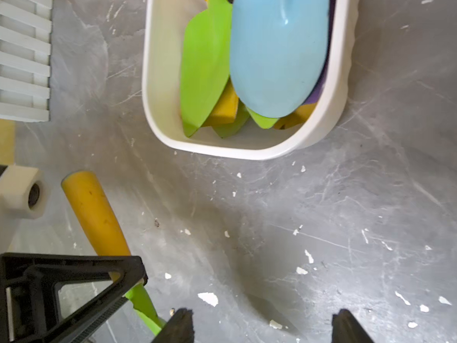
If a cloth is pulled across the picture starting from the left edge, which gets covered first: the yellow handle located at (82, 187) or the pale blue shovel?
the yellow handle
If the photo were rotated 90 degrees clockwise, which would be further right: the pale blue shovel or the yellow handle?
the pale blue shovel
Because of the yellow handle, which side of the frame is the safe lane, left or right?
right
